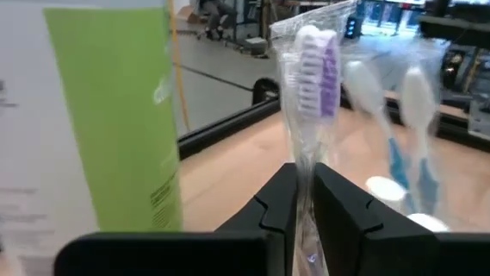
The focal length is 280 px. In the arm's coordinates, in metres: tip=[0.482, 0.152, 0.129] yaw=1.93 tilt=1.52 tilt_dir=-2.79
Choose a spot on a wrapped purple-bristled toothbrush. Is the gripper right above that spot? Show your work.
Wrapped purple-bristled toothbrush: pixel (315, 61)
Going straight down, the gripper lands at: (302, 172)
Gap right in the image ≈ 0.001 m
Gap up in the image ≈ 0.008 m
Image right, in the arm's axes = (cos(yaw), sin(yaw)) = (cos(1.93), sin(1.93)) = (-0.352, 0.936)
Image up, in the arm's axes = (-sin(yaw), cos(yaw)) = (-0.936, -0.352)
Move = gap right × image right + gap up × image up = 0.001 × (-0.352, 0.936) + 0.008 × (-0.936, -0.352) = (-0.008, -0.002) m
New position = tip + move = (0.482, 0.152) + (-0.008, -0.002) = (0.474, 0.150) m
Length of the move = √((-0.008)² + (-0.002)²) = 0.008 m
Lined up (within 0.02 m)? 0.008 < 0.02, so yes
